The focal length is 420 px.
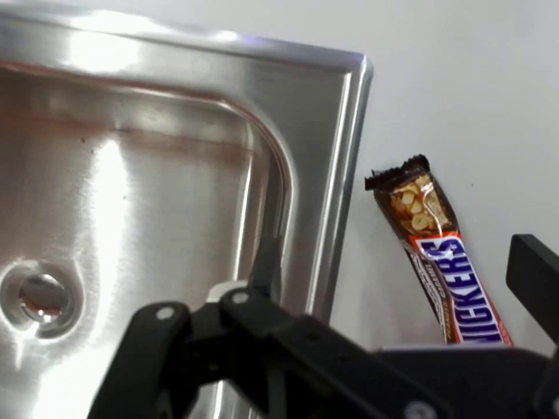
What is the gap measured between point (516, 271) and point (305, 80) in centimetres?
13.4

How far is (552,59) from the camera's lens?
0.204 metres

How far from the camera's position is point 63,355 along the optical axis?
0.384 metres

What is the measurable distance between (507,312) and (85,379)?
344 millimetres

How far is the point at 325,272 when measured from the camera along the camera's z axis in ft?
0.768

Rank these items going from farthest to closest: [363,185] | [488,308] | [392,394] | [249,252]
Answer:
1. [249,252]
2. [363,185]
3. [488,308]
4. [392,394]

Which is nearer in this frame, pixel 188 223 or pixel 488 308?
pixel 488 308

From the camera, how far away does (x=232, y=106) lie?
227 millimetres

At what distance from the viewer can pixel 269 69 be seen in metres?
0.219

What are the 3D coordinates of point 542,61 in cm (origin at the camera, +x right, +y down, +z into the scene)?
(13.4, -7.5, 20.5)

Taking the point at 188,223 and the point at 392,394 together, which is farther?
the point at 188,223

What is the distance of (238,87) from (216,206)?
13.9 cm

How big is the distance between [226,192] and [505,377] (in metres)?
0.278

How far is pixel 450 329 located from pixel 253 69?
16.6 centimetres

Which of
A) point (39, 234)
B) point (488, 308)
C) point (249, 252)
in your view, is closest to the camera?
point (488, 308)

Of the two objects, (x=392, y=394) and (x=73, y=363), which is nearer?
(x=392, y=394)

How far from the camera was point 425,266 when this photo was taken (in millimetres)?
208

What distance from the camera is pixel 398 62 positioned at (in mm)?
214

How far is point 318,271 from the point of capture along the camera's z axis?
0.769 ft

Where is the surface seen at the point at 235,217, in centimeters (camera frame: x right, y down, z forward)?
(-3.4, 0.6, 34.2)

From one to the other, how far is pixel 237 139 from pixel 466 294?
200 millimetres

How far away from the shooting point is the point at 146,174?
1.144 feet

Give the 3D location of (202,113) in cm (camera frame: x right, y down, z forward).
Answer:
(-5.7, -7.3, 32.6)
